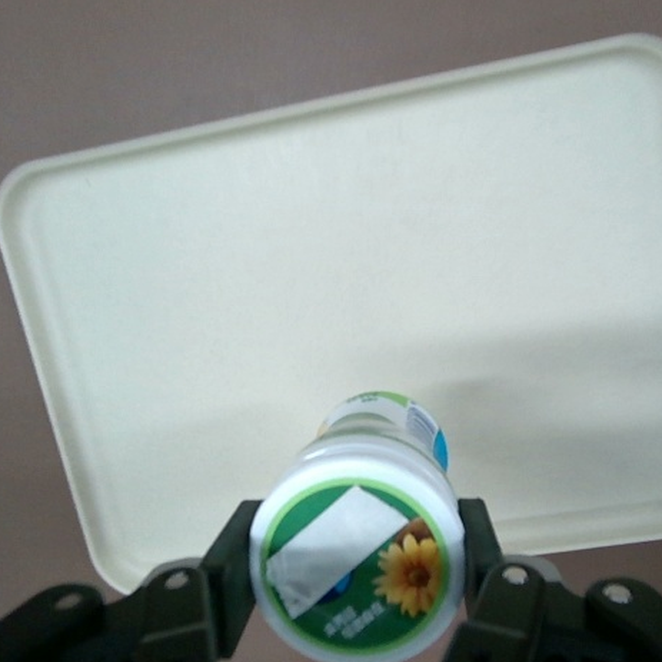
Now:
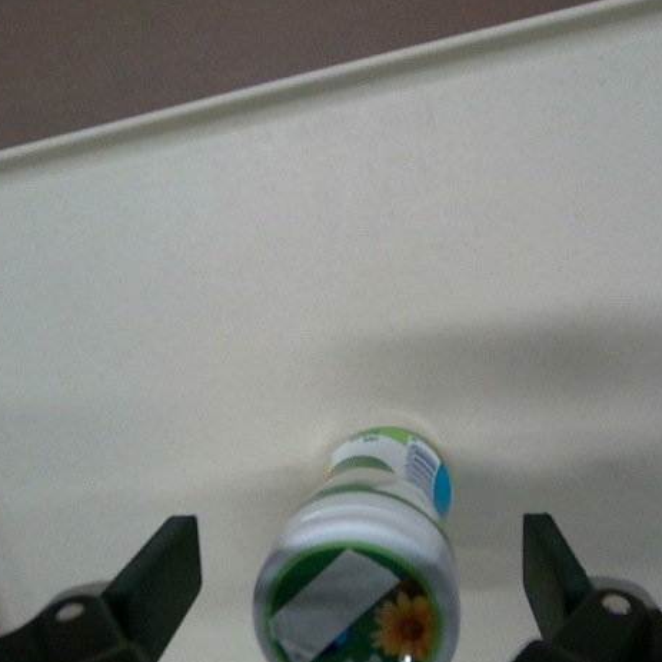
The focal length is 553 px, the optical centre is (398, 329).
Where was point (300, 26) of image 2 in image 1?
[313, 68]
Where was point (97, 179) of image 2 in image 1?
[169, 169]
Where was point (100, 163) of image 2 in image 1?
[171, 158]
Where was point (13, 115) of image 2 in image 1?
[110, 122]
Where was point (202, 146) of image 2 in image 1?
[243, 148]
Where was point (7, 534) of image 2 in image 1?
[97, 419]
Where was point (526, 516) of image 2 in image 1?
on the gripper
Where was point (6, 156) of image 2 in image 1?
[104, 151]
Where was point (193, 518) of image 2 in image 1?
on the gripper
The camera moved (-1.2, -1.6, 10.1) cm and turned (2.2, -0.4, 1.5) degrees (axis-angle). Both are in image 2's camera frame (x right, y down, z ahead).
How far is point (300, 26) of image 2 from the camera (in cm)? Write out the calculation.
Same point in image 1: (313, 68)
Lens distortion: small
Corrected for the turn = (313, 68) rotated by (-2.2, 0.4, -1.5) degrees = (312, 96)
Shift in y = 96 - 26 = 70 px
Pixels from centre = 96 - 329 = -233 px
Depth = (focal length × move down - pixels from centre × move ahead) / shift = (553 × (-1.6) - (-233) × 10.1) / 70 = (-884.8 - (-2353.3)) / 70 = 1468.5 / 70 = 21.0 cm
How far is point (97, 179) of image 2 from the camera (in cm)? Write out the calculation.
Same point in image 1: (169, 169)
Lens distortion: small
Corrected for the turn = (169, 169) rotated by (-2.2, 0.4, -1.5) degrees = (172, 198)
Shift in x = 172 - 97 = 75 px
Pixels from centre = 172 - 398 = -226 px
Depth = (focal length × move right - pixels from centre × move ahead) / shift = (553 × (-1.2) - (-226) × 10.1) / 75 = (-663.6 - (-2282.6)) / 75 = 1619 / 75 = 21.6 cm
